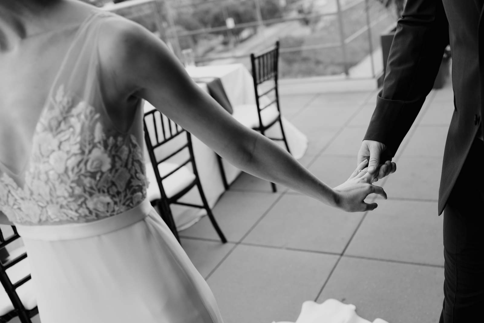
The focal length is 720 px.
Q1. For this image, determine the depth of the white chair cushion seen at x=168, y=181. (Unit: metres)
A1. 4.71 m

Q2. How far into the scene is the spot at pixel x=200, y=259, counting from the camera? (Unit: metres)
A2. 4.69 m

Q3. The spot at pixel x=162, y=274 — depth? (Unit: metres)
A3. 2.73 m

Q4. What's the 3D distance the spot at pixel x=155, y=78 to the white chair cushion seen at x=168, y=181? (Unit: metres)
A4. 2.24 m

Q5. Tell me the distance between the camera and the spot at pixel x=155, y=78. (Unit: metres)
A5. 2.52 m

Q6. Distance of the spot at pixel x=40, y=152 from the lens? (Unit: metres)
A6. 2.57 m

